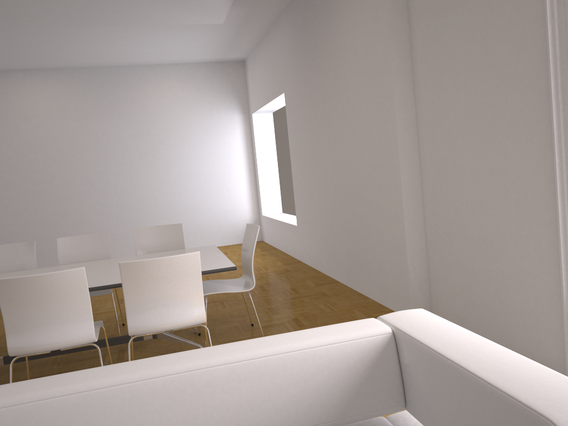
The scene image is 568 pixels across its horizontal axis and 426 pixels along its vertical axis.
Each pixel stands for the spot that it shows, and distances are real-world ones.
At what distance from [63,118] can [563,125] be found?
815cm

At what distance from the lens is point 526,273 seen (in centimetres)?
304

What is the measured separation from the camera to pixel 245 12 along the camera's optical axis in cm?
659

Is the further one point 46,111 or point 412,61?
point 46,111

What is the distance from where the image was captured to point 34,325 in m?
2.82

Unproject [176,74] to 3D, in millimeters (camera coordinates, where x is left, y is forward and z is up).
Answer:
(1993, 9133, 2389)

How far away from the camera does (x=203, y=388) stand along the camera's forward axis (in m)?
1.37

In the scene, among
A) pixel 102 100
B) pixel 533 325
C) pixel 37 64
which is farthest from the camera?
pixel 102 100

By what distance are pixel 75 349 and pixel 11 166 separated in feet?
19.3

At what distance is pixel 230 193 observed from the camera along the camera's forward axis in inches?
374

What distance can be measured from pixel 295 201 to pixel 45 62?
484 cm

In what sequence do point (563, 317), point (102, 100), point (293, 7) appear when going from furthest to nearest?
point (102, 100)
point (293, 7)
point (563, 317)

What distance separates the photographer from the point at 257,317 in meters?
3.87

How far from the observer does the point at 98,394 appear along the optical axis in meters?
1.31

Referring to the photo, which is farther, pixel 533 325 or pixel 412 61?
pixel 412 61

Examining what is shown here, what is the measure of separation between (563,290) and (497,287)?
603 mm

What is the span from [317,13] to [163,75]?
14.6ft

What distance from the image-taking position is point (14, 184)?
850 cm

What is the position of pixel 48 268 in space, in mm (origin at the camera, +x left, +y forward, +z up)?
(2022, 4222, -562)

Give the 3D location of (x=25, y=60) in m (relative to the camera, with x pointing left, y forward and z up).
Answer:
(4.14, 7.89, 2.29)

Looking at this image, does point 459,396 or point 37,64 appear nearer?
point 459,396

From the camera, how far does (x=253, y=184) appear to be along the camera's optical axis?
9609mm

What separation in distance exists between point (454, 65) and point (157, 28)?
4775 millimetres
